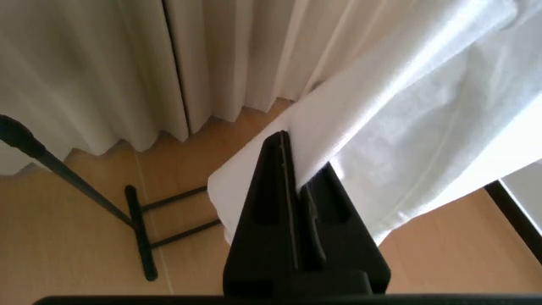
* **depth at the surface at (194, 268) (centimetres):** 111
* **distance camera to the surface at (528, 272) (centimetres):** 130
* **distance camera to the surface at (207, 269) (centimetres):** 111
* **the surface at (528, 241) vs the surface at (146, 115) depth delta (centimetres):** 25
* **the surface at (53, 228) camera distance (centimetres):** 111
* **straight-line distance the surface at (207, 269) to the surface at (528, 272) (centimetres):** 151
